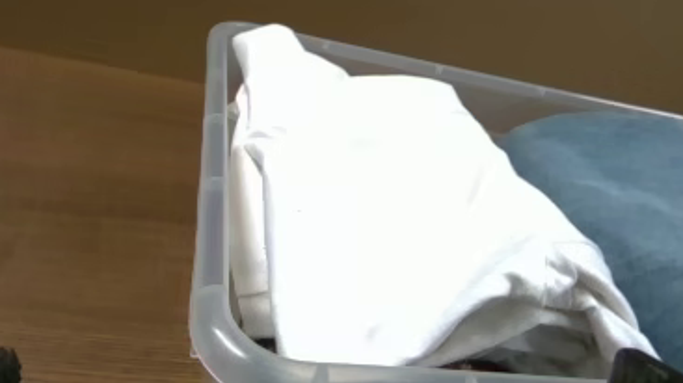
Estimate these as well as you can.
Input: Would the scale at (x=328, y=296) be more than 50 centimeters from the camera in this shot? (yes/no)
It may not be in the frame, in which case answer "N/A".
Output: N/A
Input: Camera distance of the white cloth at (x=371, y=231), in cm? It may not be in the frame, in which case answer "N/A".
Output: Estimated at 23.5 centimeters.
